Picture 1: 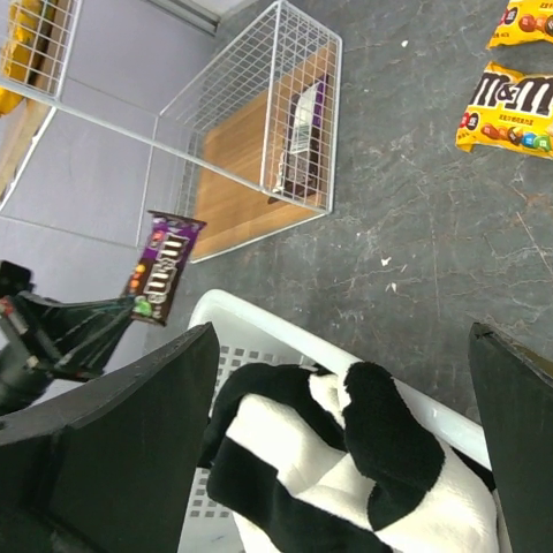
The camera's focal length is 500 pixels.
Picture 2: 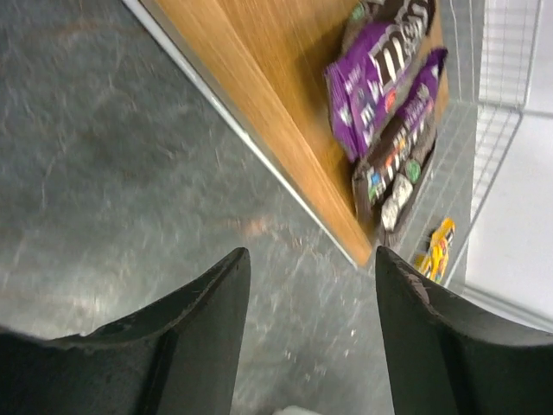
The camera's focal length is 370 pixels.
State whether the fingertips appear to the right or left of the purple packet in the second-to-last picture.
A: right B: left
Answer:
A
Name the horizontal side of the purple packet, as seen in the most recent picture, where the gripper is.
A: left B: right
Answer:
A
